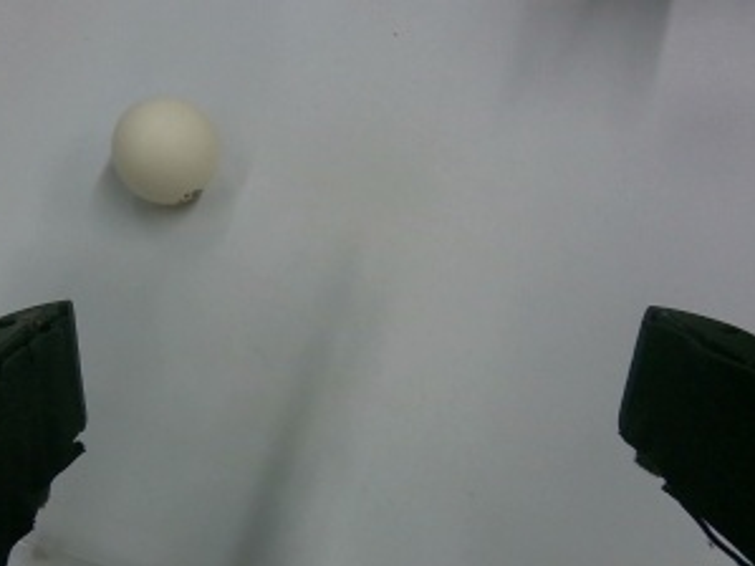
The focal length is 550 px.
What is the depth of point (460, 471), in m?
0.207
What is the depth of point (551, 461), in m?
0.210
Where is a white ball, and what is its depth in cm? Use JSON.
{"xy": [165, 145], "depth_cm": 19.5}
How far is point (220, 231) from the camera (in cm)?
22.6
